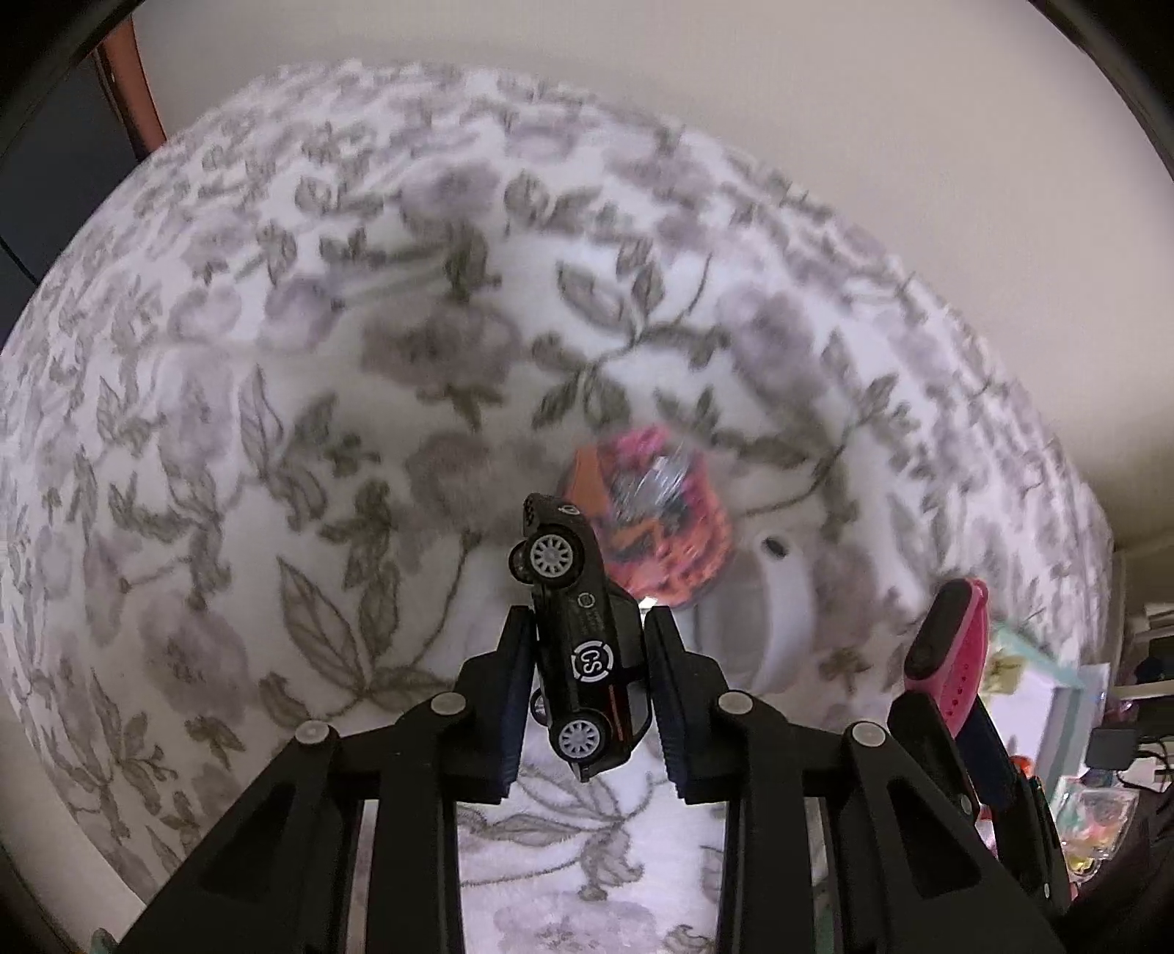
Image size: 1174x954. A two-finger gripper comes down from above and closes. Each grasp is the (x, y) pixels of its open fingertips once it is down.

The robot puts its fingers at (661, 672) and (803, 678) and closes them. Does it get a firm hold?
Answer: Yes

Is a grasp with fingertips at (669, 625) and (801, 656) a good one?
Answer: Yes

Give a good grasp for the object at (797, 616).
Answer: [[670, 583], [814, 578]]

